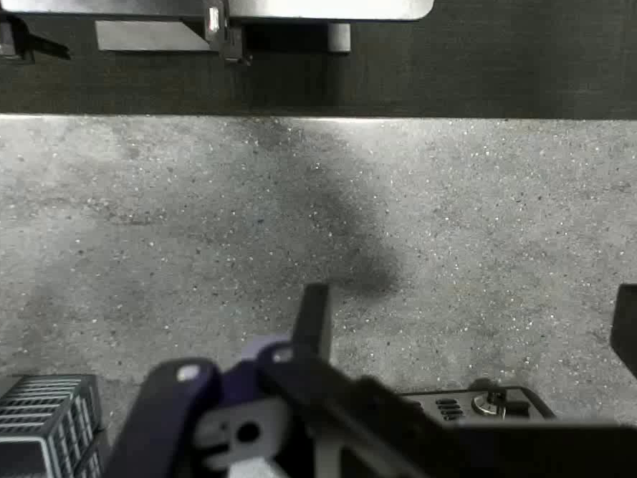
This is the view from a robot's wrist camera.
the spot at [329, 40]-the spot at [358, 161] closer to camera ... spot at [358, 161]
the spot at [6, 302] camera range (meters) ... 0.534
the spot at [274, 39] z distance from camera (meters) ... 1.238
